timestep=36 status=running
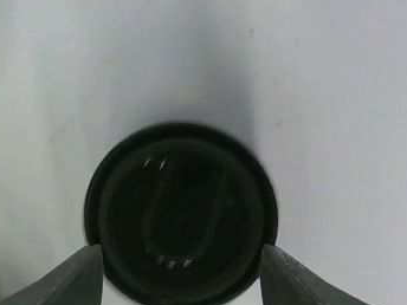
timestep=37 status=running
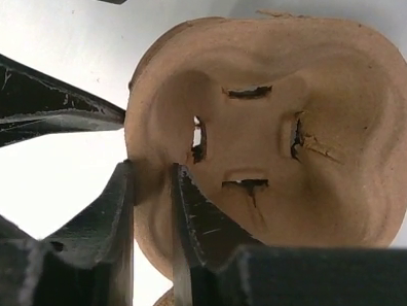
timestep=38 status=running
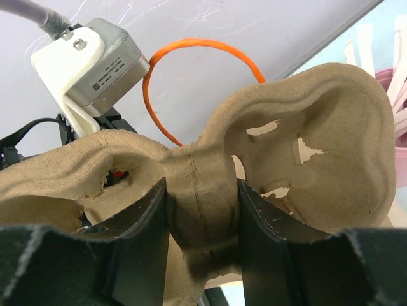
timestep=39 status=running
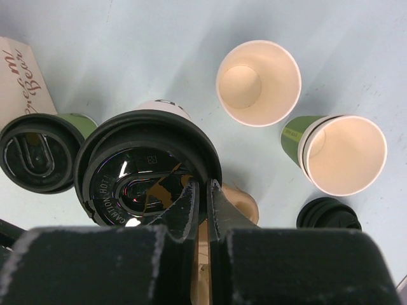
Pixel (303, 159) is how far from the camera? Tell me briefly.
I'd say 10.7 inches.
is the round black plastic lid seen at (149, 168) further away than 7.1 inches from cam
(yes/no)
no
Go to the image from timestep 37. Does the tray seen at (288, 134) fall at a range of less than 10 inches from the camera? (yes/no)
yes
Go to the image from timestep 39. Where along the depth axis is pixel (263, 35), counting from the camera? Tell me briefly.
Maybe 13.7 inches.
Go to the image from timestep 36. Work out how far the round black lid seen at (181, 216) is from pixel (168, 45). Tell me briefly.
About 3.6 inches.
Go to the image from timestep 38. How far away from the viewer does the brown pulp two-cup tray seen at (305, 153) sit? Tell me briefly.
Looks like 5.8 inches.
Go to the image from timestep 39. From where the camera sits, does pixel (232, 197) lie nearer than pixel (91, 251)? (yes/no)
no
